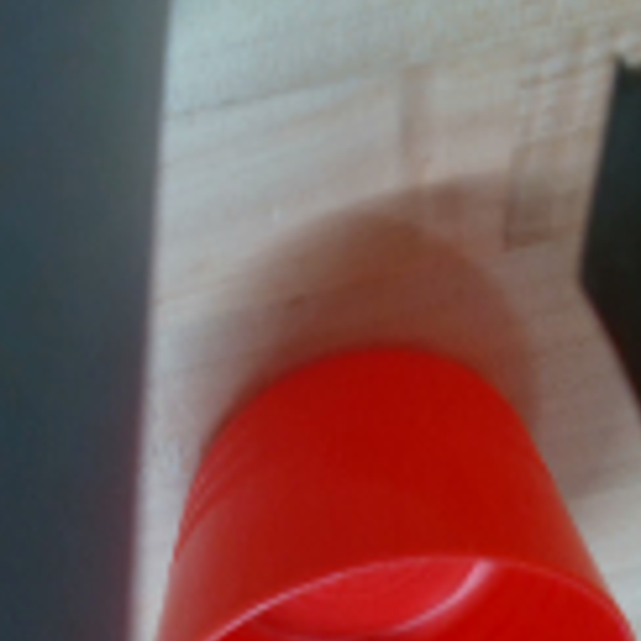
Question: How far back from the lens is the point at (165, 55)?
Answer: 11.2 cm.

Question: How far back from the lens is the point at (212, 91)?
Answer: 11.6 cm.

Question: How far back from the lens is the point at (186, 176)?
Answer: 12.4 cm.

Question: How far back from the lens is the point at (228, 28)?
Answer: 11.1 cm.

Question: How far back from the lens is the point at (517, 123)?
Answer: 12.3 cm.

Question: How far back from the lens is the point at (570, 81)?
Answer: 12.0 cm.

